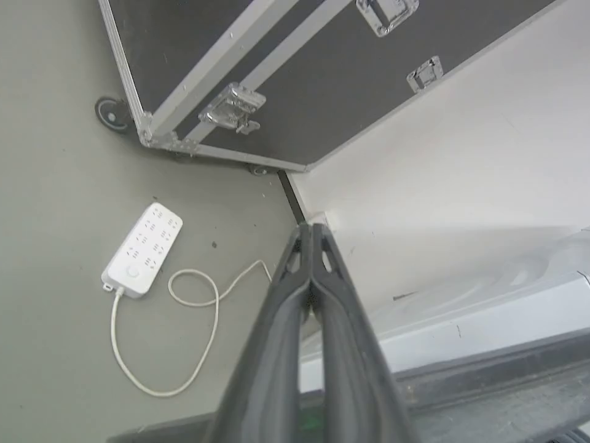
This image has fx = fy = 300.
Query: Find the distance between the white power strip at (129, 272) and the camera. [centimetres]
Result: approx. 64.4 centimetres
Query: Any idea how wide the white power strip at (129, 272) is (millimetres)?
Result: approx. 98 millimetres
